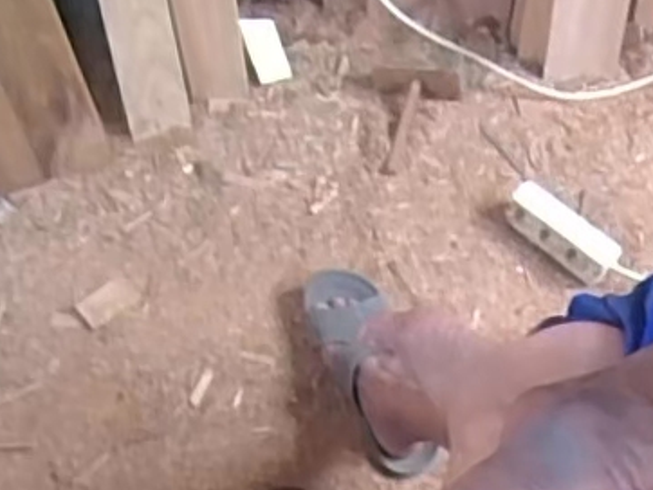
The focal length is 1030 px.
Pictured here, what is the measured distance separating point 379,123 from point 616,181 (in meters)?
0.341

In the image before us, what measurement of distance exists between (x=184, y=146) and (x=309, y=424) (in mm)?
455

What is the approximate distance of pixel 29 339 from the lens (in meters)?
1.373

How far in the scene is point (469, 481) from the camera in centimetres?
32.1

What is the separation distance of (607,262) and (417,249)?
247 mm

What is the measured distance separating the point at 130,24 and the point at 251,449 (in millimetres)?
607

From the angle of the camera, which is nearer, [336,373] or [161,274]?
[336,373]

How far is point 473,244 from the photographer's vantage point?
139.8 cm

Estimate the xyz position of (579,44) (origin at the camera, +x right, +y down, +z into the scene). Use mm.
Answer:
(367, -289, 1520)

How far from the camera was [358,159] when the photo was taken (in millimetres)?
1471

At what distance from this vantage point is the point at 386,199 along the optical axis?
1428 mm

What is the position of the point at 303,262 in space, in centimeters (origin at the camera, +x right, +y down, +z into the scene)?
(-3.0, 2.4, 138.5)

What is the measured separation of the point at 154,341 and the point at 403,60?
0.552 m

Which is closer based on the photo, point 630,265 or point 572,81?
point 630,265

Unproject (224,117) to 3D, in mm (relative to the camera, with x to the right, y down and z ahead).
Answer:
(-148, -182, 1509)

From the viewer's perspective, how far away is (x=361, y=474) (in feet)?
4.104

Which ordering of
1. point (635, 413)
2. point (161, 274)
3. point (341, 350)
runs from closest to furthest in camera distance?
point (635, 413) < point (341, 350) < point (161, 274)

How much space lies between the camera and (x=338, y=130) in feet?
4.969

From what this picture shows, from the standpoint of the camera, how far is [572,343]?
0.617 m

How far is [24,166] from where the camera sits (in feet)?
4.805

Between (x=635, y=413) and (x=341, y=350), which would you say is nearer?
(x=635, y=413)

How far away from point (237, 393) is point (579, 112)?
0.622m

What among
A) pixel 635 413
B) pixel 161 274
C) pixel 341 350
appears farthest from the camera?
pixel 161 274
